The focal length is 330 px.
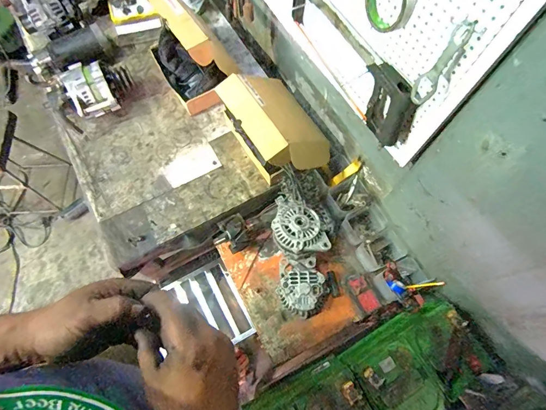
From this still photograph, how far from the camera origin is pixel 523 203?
547mm

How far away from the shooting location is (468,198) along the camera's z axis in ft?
2.168

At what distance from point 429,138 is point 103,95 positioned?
0.895 meters

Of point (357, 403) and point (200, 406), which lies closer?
point (200, 406)

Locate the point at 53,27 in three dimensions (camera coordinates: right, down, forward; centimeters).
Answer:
(-73.3, -59.0, 108.4)

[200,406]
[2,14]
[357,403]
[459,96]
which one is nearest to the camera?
[200,406]

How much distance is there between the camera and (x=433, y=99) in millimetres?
590

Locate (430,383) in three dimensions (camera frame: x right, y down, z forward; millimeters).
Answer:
(366, 415, 797)

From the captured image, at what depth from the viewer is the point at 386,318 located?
3.466 feet

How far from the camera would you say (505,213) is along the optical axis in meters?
0.592

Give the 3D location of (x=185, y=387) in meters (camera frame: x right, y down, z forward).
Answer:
(-0.078, 0.162, 0.293)

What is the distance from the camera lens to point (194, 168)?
3.379 feet

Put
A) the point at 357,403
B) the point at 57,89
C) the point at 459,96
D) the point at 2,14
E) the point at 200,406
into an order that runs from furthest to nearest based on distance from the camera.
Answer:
the point at 2,14 → the point at 57,89 → the point at 357,403 → the point at 459,96 → the point at 200,406

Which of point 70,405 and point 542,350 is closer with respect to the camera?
point 70,405

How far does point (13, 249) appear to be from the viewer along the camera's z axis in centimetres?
145.2

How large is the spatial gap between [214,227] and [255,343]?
1.979 feet

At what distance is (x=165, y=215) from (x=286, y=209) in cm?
35.7

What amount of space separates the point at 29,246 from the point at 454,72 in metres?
1.714

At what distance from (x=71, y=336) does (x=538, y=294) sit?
0.731 m

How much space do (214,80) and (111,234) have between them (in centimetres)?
55.8

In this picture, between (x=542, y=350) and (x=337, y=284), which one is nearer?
(x=542, y=350)

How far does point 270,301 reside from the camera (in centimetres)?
97.0

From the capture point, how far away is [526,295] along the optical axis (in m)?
0.641
